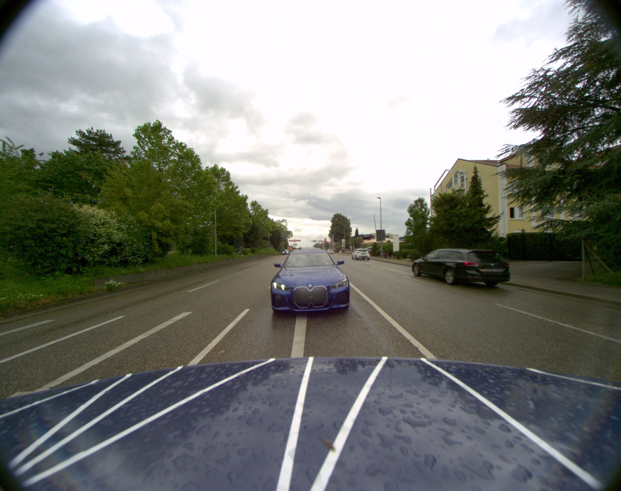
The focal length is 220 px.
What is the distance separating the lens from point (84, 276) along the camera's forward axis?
9141 mm

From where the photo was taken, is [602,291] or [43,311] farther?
[602,291]

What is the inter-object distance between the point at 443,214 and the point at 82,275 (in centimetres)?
2117

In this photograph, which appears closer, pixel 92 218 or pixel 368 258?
pixel 92 218

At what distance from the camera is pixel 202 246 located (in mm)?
20144

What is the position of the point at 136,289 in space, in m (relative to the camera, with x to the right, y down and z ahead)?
(-8.30, 1.98, 10.35)

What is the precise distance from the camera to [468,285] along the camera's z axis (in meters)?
7.63

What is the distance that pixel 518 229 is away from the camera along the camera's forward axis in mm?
26178

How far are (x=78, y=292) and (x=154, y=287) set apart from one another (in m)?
2.91

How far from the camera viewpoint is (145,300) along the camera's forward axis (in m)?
7.86

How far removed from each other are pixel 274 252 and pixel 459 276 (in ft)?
164

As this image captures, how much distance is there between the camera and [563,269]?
11570mm

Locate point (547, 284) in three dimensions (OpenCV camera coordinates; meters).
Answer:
(9.56, 1.49, 8.83)

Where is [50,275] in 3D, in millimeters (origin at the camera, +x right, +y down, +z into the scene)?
(-9952, 1044, 8301)

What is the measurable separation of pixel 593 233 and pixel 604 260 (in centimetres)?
195

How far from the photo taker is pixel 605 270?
923 centimetres

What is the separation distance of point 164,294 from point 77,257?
174 inches

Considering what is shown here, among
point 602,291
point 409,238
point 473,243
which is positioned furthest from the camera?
point 409,238

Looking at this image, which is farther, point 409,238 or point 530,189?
point 409,238

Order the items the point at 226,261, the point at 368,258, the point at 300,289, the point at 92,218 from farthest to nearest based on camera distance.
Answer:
the point at 368,258 → the point at 226,261 → the point at 92,218 → the point at 300,289

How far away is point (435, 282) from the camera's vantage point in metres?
9.85

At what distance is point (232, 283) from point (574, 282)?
48.3 feet

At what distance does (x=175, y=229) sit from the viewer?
43.8 feet
